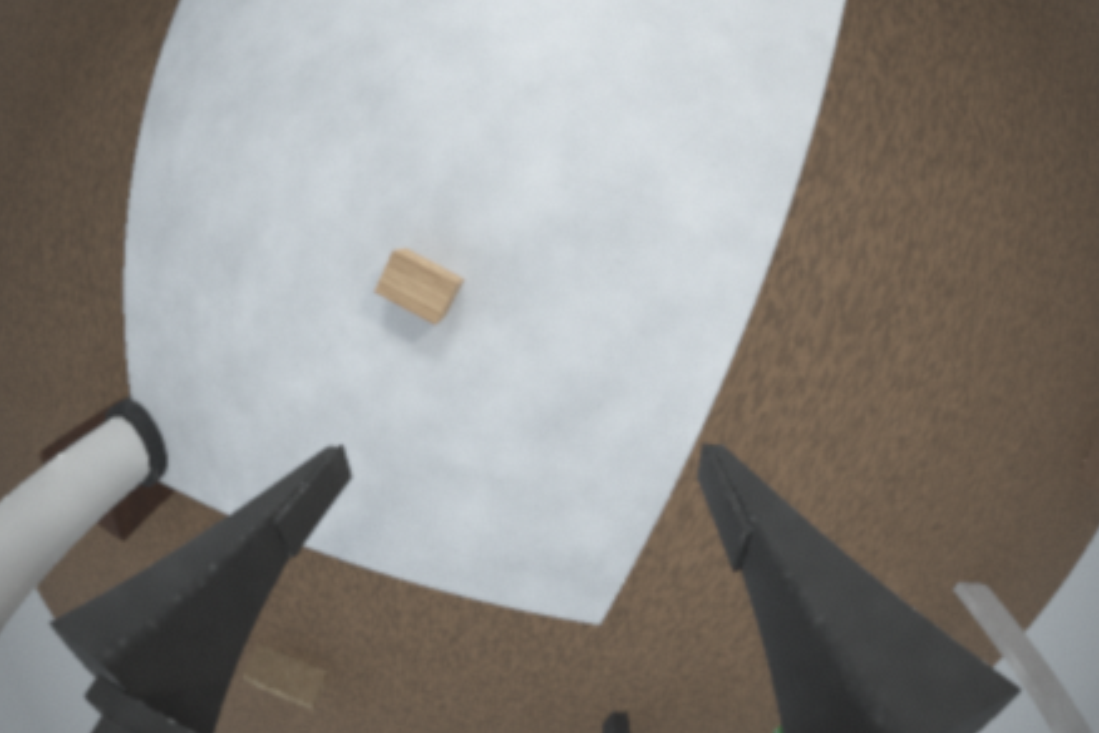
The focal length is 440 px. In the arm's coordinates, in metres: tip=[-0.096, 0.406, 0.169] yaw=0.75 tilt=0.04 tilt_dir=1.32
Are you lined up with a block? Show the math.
Block: at (417, 284)
Where the gripper would land: (542, 322)
Error right in the picture ~ -0.069 m
Error up in the picture ~ 0.030 m
Picture right, in the arm's axes = (cos(yaw), sin(yaw)) = (cos(0.75), sin(0.75)) = (0.732, 0.682)
Picture up, in the arm's axes = (-sin(yaw), cos(yaw)) = (-0.682, 0.732)
Move = error right * picture right + error up * picture up = -0.069 * (0.732, 0.682) + 0.030 * (-0.682, 0.732) = (-0.071, -0.025) m
Goal = tip + move = (-0.096, 0.406) + (-0.071, -0.025) = (-0.167, 0.381) m
Distance to move = sqrt((-0.071)**2 + (-0.025)**2) = 0.075 m
Lined up (within 0.02 m)? 0.075 >= 0.02, so no
